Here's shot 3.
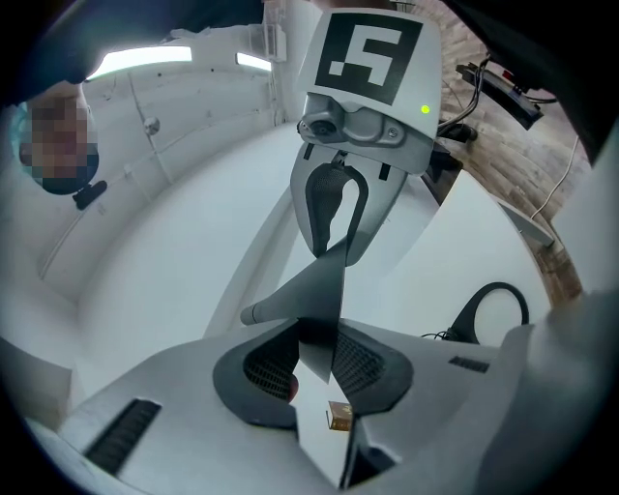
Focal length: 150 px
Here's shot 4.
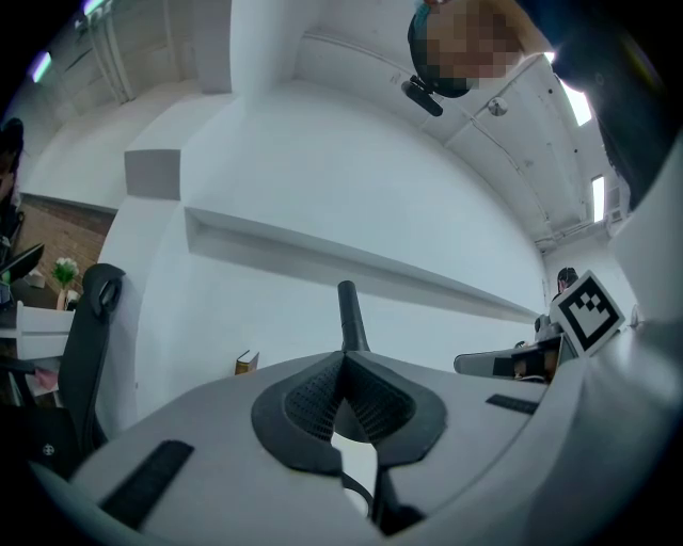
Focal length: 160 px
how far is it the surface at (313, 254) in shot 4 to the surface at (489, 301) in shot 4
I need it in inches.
about 61 inches

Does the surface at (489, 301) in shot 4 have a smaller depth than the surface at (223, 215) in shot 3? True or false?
false

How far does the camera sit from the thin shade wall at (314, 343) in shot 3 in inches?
about 4 inches

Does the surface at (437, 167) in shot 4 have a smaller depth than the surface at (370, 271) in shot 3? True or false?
false

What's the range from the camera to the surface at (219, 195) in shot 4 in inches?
about 21 inches

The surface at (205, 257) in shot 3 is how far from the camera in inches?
about 25 inches

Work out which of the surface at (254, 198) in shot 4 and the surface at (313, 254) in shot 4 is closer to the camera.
the surface at (254, 198) in shot 4

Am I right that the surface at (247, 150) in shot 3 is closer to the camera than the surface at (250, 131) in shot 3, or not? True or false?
true

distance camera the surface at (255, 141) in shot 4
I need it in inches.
about 25 inches

